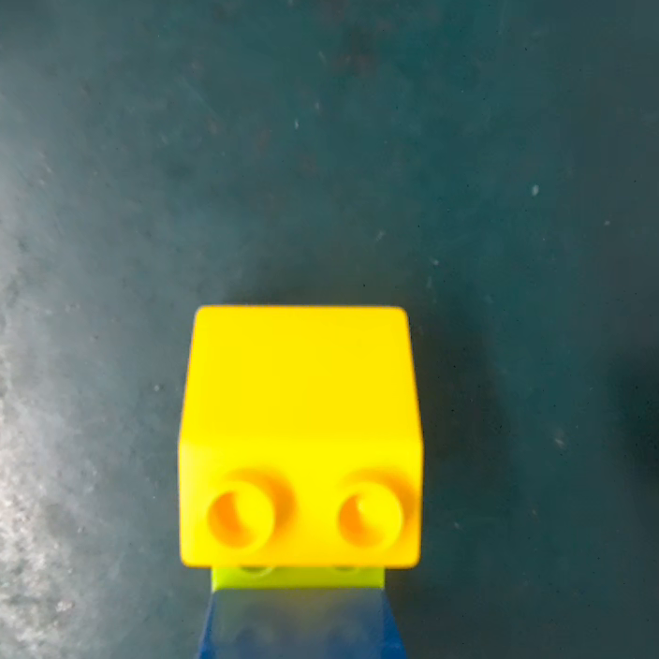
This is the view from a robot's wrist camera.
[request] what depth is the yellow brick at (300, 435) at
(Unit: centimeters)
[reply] 9.1 centimeters
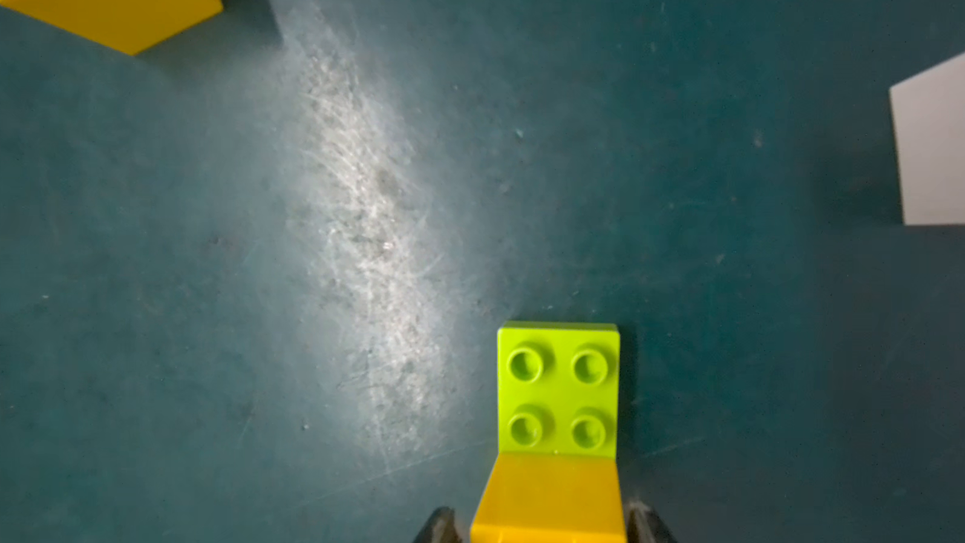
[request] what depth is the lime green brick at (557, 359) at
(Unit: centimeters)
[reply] 10.6 centimeters
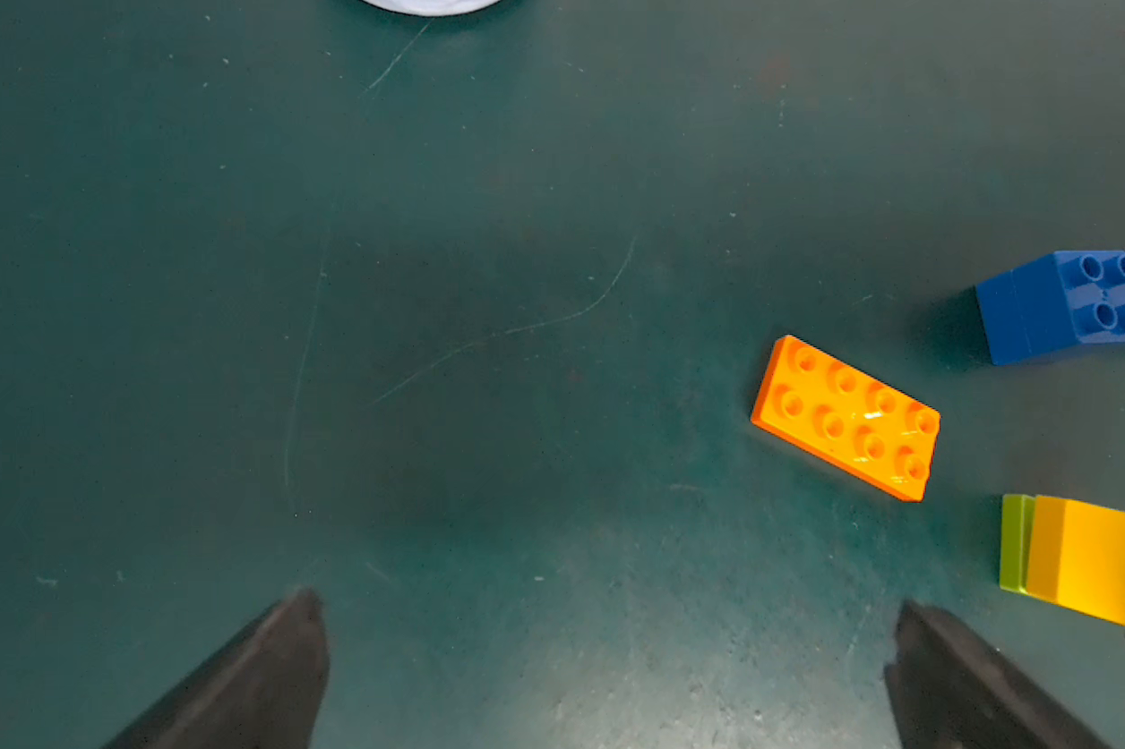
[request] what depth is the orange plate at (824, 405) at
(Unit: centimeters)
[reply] 21.0 centimeters
